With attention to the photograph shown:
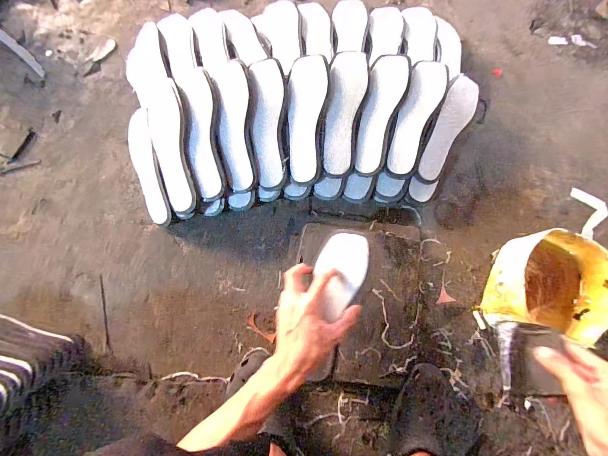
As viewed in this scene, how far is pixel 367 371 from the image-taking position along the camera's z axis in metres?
0.53

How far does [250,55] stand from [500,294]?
687 mm

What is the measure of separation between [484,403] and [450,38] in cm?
78.4

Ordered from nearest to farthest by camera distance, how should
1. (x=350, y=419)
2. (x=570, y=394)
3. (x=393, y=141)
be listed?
(x=570, y=394), (x=350, y=419), (x=393, y=141)

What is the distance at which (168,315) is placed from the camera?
0.59m

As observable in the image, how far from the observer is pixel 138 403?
52.9 centimetres

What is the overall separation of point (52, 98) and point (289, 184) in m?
0.64

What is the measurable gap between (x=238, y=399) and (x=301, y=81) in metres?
0.55

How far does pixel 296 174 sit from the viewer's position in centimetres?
58.1

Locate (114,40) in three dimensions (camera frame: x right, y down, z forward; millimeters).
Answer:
(-497, -493, 758)

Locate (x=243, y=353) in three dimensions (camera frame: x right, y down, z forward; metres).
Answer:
(-0.117, 0.245, 0.562)

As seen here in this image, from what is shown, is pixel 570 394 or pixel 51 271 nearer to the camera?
pixel 570 394

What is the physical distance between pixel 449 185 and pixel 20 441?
0.89 m

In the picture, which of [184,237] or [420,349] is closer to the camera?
[420,349]

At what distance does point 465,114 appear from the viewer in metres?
0.59

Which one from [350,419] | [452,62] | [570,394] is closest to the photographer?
[570,394]

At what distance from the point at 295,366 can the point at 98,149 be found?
666 mm

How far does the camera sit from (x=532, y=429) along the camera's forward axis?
1.748ft

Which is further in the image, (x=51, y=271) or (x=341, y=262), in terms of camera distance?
(x=51, y=271)

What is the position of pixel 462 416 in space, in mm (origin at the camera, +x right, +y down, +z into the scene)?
(291, 345, 528)

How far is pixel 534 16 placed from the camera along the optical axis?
0.75 meters

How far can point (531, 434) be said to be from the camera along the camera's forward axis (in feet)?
1.74

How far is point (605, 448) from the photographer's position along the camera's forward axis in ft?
1.00
